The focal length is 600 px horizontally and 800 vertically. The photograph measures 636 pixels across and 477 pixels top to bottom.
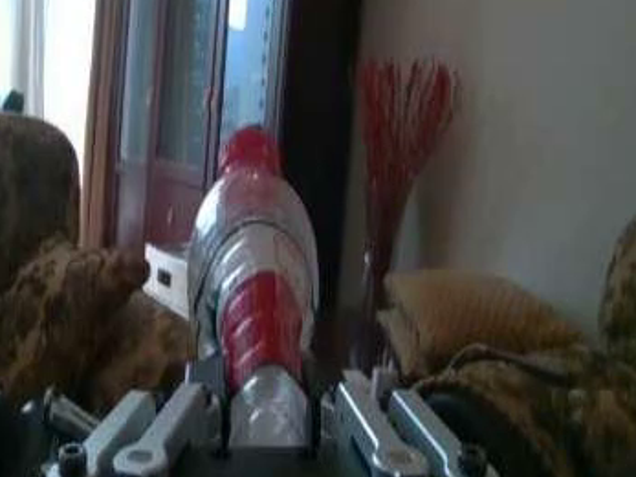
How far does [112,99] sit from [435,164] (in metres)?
2.077

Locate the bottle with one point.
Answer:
[252,287]

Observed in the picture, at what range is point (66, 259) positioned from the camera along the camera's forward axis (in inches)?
48.85

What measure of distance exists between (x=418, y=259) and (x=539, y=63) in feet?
2.263

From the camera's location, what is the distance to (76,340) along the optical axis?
1122 millimetres

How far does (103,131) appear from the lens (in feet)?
11.788

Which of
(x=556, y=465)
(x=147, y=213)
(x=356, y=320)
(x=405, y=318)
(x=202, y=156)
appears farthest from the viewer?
(x=147, y=213)

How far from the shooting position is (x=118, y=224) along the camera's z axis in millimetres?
3390

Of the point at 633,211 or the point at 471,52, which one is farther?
the point at 471,52

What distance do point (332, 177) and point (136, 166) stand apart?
1.245m

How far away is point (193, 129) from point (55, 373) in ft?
6.009

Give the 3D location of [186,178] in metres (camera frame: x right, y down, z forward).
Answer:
(-0.651, -0.219, 2.866)

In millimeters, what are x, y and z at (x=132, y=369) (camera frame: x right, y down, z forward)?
(-355, 189, 1114)

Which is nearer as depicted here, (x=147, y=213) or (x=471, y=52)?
(x=471, y=52)

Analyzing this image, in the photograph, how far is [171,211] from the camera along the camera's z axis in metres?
2.959

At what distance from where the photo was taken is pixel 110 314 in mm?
1160

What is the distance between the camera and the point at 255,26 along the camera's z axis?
2.498 m

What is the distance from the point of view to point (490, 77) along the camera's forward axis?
2.219 meters

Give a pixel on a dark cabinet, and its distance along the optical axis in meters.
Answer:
(224, 28), 2.646 meters
